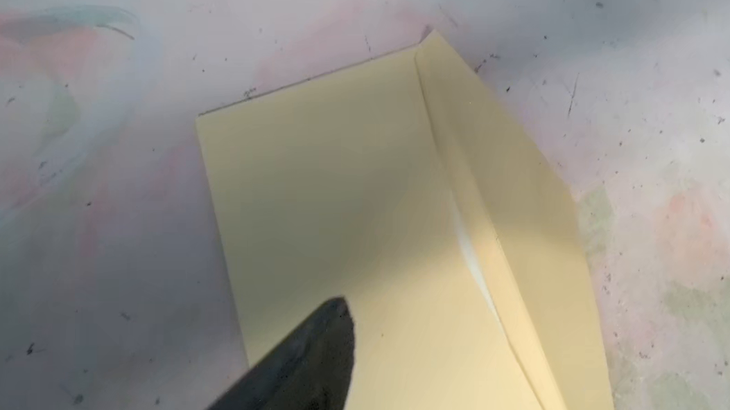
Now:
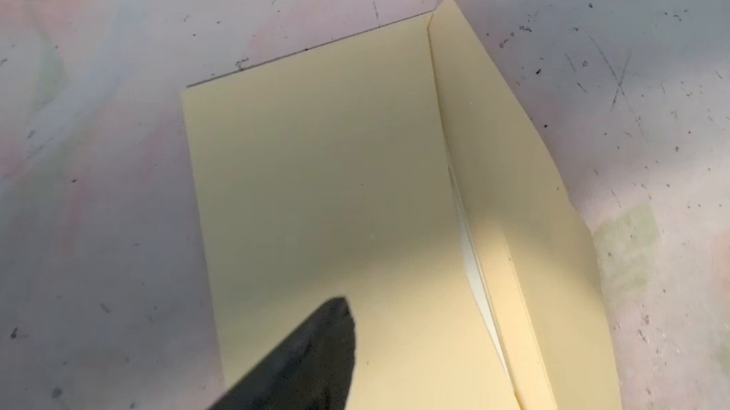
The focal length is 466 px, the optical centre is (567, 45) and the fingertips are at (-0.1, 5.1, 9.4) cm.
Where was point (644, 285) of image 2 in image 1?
[604, 250]
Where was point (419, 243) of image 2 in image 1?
[422, 234]
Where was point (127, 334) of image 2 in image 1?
[150, 337]
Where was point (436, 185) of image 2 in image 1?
[432, 187]
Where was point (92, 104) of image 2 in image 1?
[105, 134]
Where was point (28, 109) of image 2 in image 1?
[38, 142]
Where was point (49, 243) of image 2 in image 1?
[64, 263]
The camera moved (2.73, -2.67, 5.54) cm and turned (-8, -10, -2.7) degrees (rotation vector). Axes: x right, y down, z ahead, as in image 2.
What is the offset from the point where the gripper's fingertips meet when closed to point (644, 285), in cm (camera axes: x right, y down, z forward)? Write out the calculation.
Same point in image 1: (604, 250)
Lens distortion: small
With the camera's turn undone = (604, 250) rotated by (8, 10, 2.7) degrees = (676, 184)
Parallax in y = 184 - 285 = -101 px
Pixels from centre = 184 - 45 = 139 px
Depth = (focal length · move down - pixels from centre · move ahead) / parallax = (466 · (-2.67) - 139 · 5.54) / (-101) = (-1244.22 - 770.06) / (-101) = -2014.28 / (-101) = 19.9 cm
Right of the camera ≈ 3.3 cm
Down from the camera ≈ 9.5 cm
From the fingertips = (right, down, depth) - fingertips = (3.3, 9.5, 19.9) - (-0.1, 5.1, 9.4) = (3.4, 4.4, 10.5) cm
If I closed now, would that point be between the fingertips? no
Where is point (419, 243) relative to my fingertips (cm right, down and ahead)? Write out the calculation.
Same point in image 1: (422, 234)
Lens distortion: small
With the camera's turn undone = (422, 234) rotated by (8, 10, 2.7) degrees = (505, 152)
Parallax in y = 152 - 243 = -91 px
Pixels from centre = 152 - 45 = 107 px
Depth = (focal length · move down - pixels from centre · move ahead) / parallax = (466 · (-2.67) - 107 · 5.54) / (-91) = (-1244.22 - 592.78) / (-91) = -1837 / (-91) = 20.2 cm
Right of the camera ≈ -6.3 cm
Down from the camera ≈ 7.9 cm
From the fingertips = (right, down, depth) - fingertips = (-6.3, 7.9, 20.2) - (-0.1, 5.1, 9.4) = (-6.2, 2.8, 10.8) cm
If I closed now, would that point be between the fingertips? no
